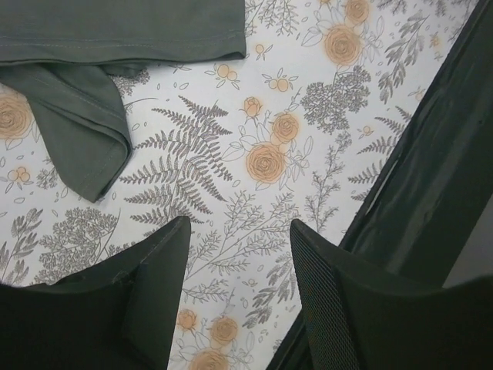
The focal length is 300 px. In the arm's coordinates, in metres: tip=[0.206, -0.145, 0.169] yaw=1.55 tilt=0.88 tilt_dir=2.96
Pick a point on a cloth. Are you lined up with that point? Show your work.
Cloth: at (62, 46)
Going straight down, the gripper lands at: (210, 203)
Offset right in the image ≈ -0.134 m
Offset up in the image ≈ 0.141 m
Image right, in the arm's axes = (cos(yaw), sin(yaw)) = (cos(1.55), sin(1.55)) = (0.021, 1.000)
Image up, in the arm's axes = (-sin(yaw), cos(yaw)) = (-1.000, 0.021)
Move = offset right × image right + offset up × image up = -0.134 × (0.021, 1.000) + 0.141 × (-1.000, 0.021) = (-0.144, -0.131) m
Goal = tip + move = (0.206, -0.145) + (-0.144, -0.131) = (0.062, -0.276) m
Distance to move = √((-0.144)² + (-0.131)²) = 0.195 m
Lined up (within 0.02 m)? 0.195 ≥ 0.02, so no
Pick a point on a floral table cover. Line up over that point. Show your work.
Floral table cover: at (306, 116)
Going straight down, the gripper lands at: (210, 203)
Offset right in the image ≈ 0.097 m
Offset up in the image ≈ 0.090 m
Image right, in the arm's axes = (cos(yaw), sin(yaw)) = (cos(1.55), sin(1.55)) = (0.021, 1.000)
Image up, in the arm's axes = (-sin(yaw), cos(yaw)) = (-1.000, 0.021)
Move = offset right × image right + offset up × image up = 0.097 × (0.021, 1.000) + 0.090 × (-1.000, 0.021) = (-0.088, 0.099) m
Goal = tip + move = (0.206, -0.145) + (-0.088, 0.099) = (0.118, -0.046) m
Distance to move = √((-0.088)² + 0.099²) = 0.132 m
Already lined up (within 0.02 m)? 0.132 ≥ 0.02, so no
